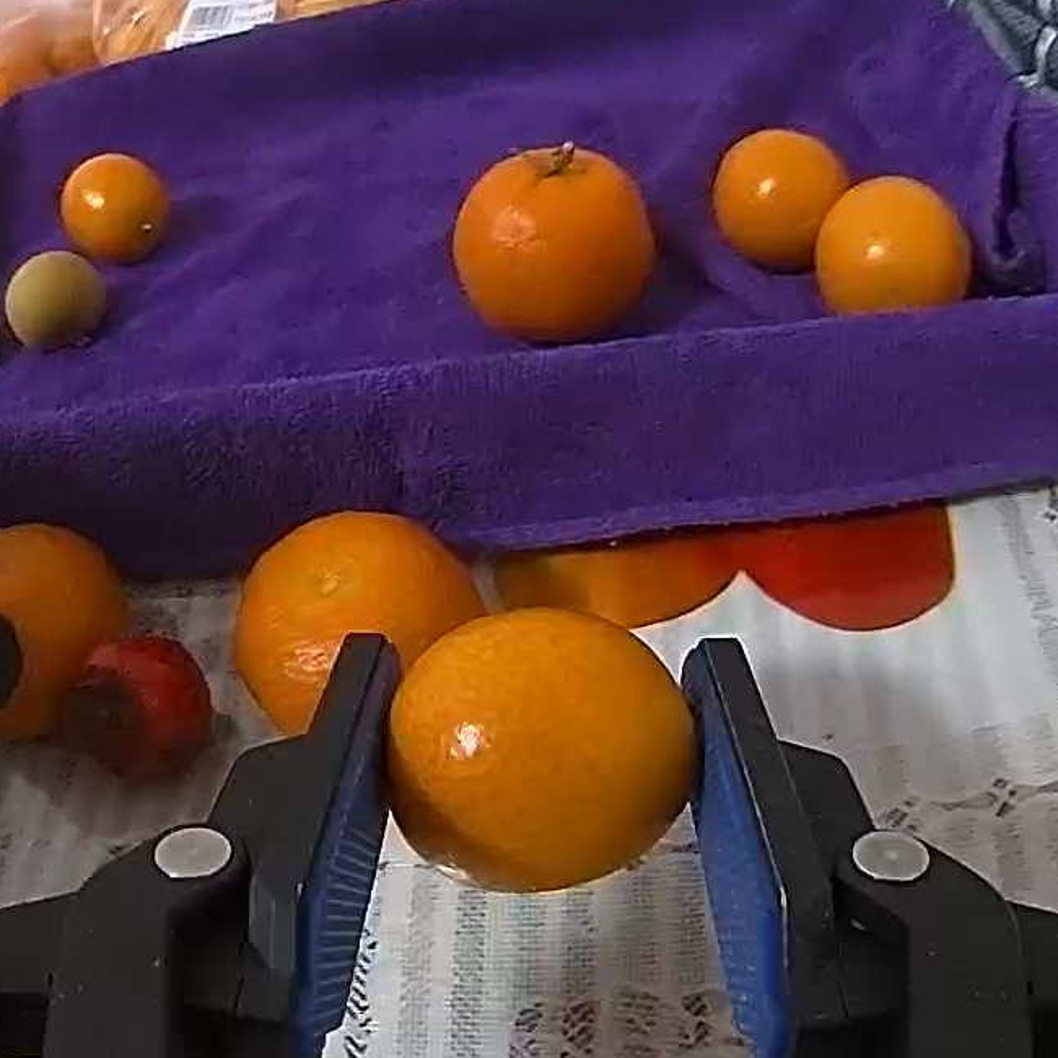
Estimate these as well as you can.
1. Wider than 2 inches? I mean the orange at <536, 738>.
No.
